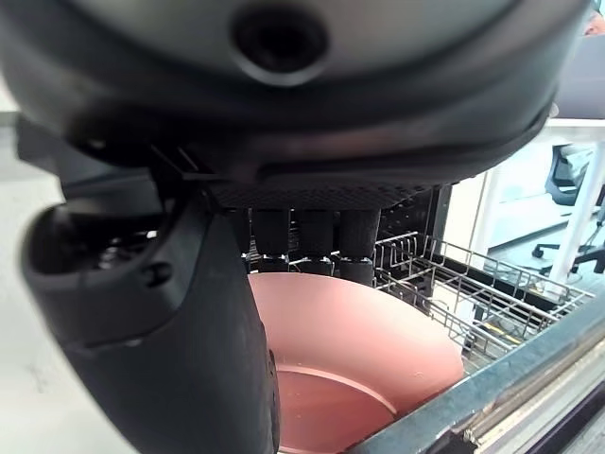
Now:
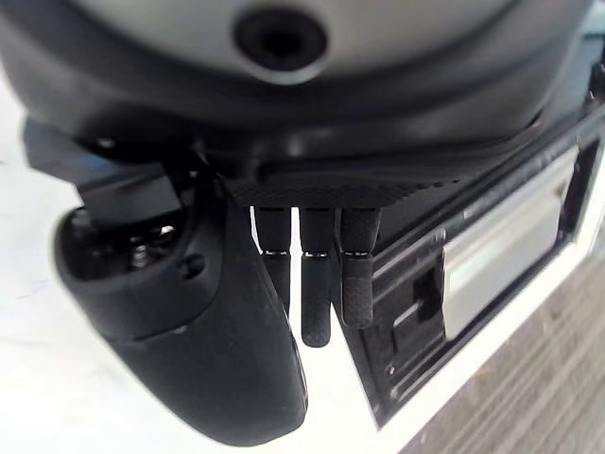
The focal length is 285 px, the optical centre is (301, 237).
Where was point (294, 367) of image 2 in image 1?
on the gripper
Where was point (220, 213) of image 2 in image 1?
on the gripper
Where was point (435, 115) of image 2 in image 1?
on the gripper
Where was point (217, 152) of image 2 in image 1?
on the gripper
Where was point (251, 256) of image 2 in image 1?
on the gripper
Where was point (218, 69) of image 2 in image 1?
on the gripper
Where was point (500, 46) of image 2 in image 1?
on the gripper
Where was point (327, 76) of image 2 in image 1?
on the gripper
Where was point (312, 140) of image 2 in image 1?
on the gripper
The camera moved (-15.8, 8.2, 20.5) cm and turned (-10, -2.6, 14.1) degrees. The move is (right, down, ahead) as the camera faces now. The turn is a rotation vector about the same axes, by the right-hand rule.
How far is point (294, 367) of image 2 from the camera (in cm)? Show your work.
In image 1: it moves with the camera, so can't triangulate
Depth by eye ≈ 8.4 cm
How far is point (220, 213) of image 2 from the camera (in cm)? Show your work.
In image 1: it moves with the camera, so can't triangulate
Depth by eye ≈ 5.8 cm
